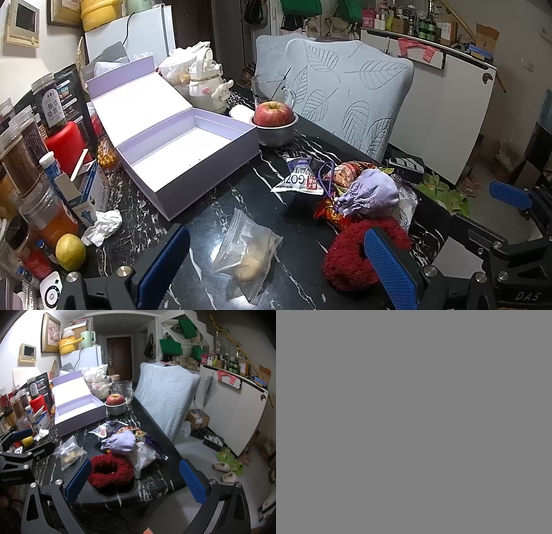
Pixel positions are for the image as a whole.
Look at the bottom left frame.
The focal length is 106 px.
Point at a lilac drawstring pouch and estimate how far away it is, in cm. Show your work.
Position in the image: (120, 441)
Edge pixels: (115, 433), (121, 454)
Size in pixels = √((121 - 115)² + (454 - 433)²) = 22 px
Actual size ≈ 4.5 cm
Depth = focal length × actual size / size in pixels = 106 × 4.5 / 22 = 21.7 cm
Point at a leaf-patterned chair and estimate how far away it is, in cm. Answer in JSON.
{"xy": [165, 399], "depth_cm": 51.6}
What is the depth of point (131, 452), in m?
0.227
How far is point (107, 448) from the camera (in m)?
0.227
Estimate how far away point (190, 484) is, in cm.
7.9
